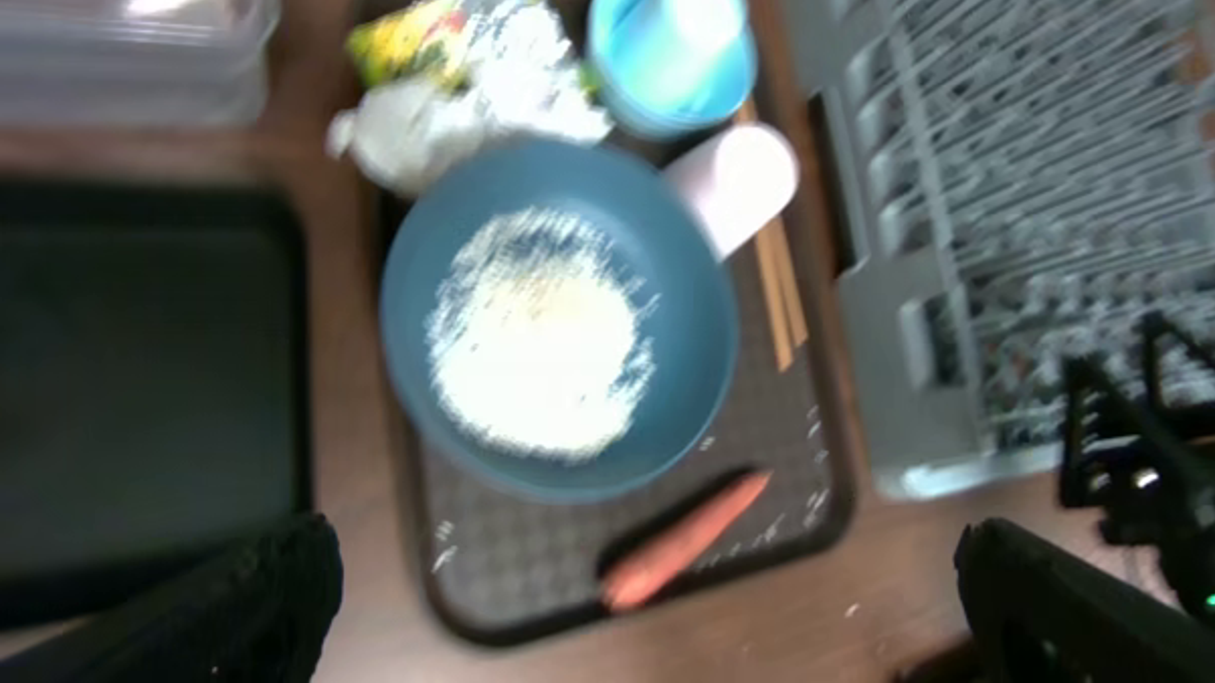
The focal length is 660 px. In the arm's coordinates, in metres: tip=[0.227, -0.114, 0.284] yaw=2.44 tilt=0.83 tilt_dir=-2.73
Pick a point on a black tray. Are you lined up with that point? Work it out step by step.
Black tray: at (138, 378)
Spot straight below the gripper: (406, 513)
Gap right in the image ≈ -0.128 m
Gap up in the image ≈ 0.061 m
Image right, in the arm's axes = (cos(yaw), sin(yaw)) = (cos(2.44), sin(2.44)) = (-0.764, 0.645)
Image up, in the arm's axes = (-sin(yaw), cos(yaw)) = (-0.645, -0.764)
Move = gap right × image right + gap up × image up = -0.128 × (-0.764, 0.645) + 0.061 × (-0.645, -0.764) = (0.058, -0.129) m
New position = tip + move = (0.227, -0.114) + (0.058, -0.129) = (0.285, -0.243) m
Length of the move = √(0.058² + (-0.129)²) = 0.141 m
Lined up (within 0.02 m)? 0.141 ≥ 0.02, so no
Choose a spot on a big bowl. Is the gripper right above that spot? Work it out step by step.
Big bowl: at (554, 320)
Spot straight below the gripper: (406, 513)
Gap right in the image ≈ 0.074 m
Gap up in the image ≈ 0.114 m
Image right, in the arm's axes = (cos(yaw), sin(yaw)) = (cos(2.44), sin(2.44)) = (-0.764, 0.645)
Image up, in the arm's axes = (-sin(yaw), cos(yaw)) = (-0.645, -0.764)
Move = gap right × image right + gap up × image up = 0.074 × (-0.764, 0.645) + 0.114 × (-0.645, -0.764) = (-0.130, -0.039) m
New position = tip + move = (0.227, -0.114) + (-0.130, -0.039) = (0.097, -0.153) m
Length of the move = √((-0.130)² + (-0.039)²) = 0.136 m
Lined up (within 0.02 m)? 0.136 ≥ 0.02, so no
